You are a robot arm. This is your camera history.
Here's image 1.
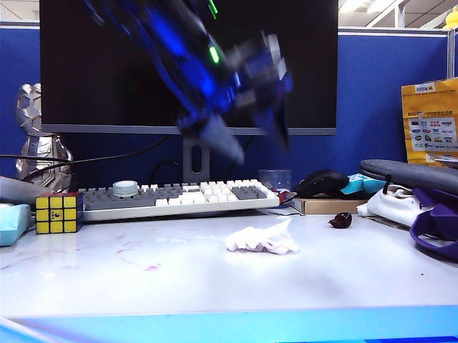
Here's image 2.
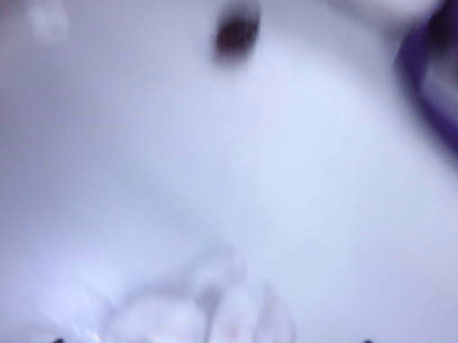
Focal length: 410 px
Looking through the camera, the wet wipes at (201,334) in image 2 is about 8.0 inches away.
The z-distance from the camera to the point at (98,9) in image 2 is 10.9 inches.
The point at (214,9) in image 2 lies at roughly 11.1 inches from the camera.
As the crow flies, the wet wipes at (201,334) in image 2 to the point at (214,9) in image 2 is 8.1 inches.
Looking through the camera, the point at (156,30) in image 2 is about 10.8 inches away.
